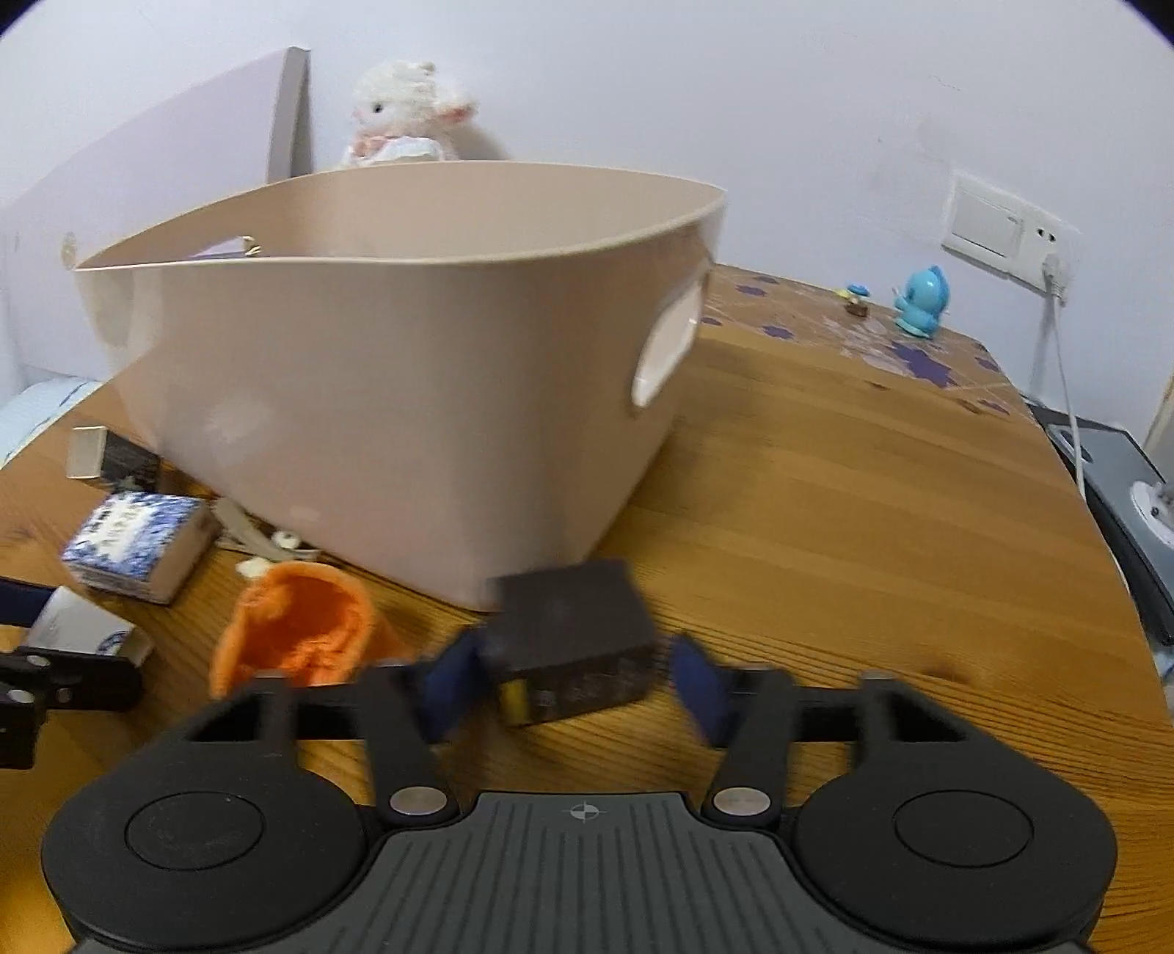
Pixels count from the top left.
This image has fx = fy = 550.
As the image shows it, is the black cube-shaped adapter left or right of the small blue figurine?

Left

Thinking about the orange cloth @ (307,621), would the small blue figurine need to go farther away from the camera or closer to the camera to end up in the same spot?

Closer

Answer right or left: where is the wall socket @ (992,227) relative to the orange cloth @ (307,621) in the photo?

Right

With the wall socket as the destination, does the black cube-shaped adapter travel closer to the camera or farther from the camera?

Farther

Suppose the fingers open to 70 millimetres. Is the black cube-shaped adapter too wide to slip between them?

No

Measured from the wall socket, is the orange cloth @ (307,621) up or down in the camera frame?

Down

